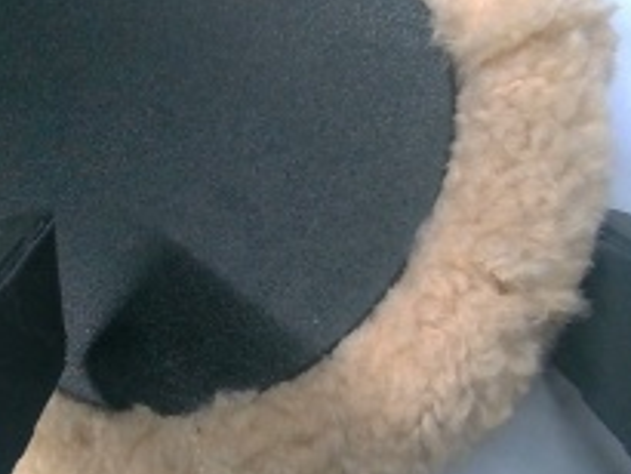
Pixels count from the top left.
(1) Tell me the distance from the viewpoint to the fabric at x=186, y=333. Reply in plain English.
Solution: Looking through the camera, the fabric at x=186, y=333 is about 3.6 inches away.
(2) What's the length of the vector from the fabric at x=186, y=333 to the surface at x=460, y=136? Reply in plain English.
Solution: distance from the fabric at x=186, y=333 to the surface at x=460, y=136 is roughly 1.8 inches
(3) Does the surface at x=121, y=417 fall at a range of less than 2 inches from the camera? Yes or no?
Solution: No
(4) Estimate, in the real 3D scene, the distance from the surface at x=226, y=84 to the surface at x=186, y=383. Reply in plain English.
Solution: The direct distance between the surface at x=226, y=84 and the surface at x=186, y=383 works out to 1.7 inches.
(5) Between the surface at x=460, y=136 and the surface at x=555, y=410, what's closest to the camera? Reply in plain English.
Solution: Checking the surface at x=460, y=136 against the surface at x=555, y=410, the one with less depth is the surface at x=460, y=136.
